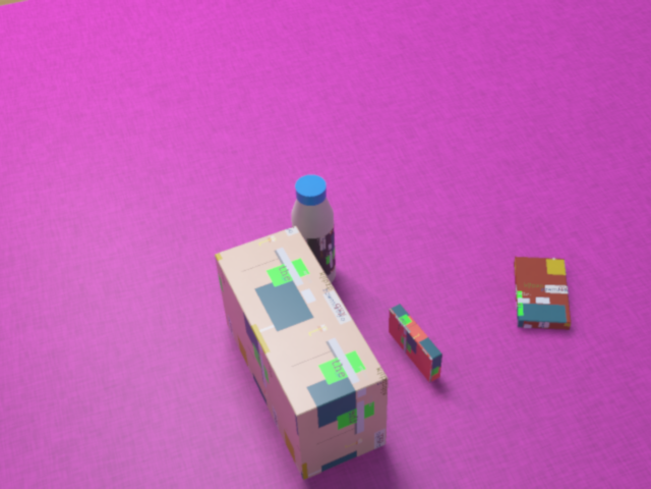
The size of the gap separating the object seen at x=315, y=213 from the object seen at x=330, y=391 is 13 mm.
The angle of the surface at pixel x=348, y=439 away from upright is 0 deg.
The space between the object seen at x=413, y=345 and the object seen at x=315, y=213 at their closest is 88 mm.
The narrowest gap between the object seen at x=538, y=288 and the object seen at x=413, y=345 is 101 mm.
